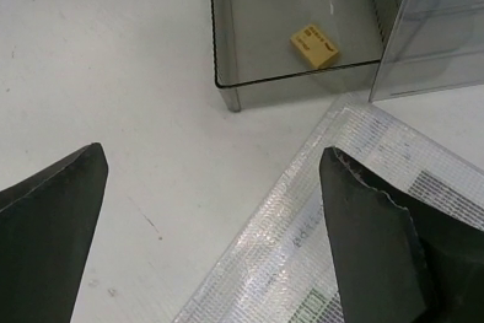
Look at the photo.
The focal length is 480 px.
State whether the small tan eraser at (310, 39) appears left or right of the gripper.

Right.

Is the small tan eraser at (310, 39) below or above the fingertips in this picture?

Above.

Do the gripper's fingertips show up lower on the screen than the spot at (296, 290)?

No.

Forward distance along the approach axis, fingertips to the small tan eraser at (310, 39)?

7 in.

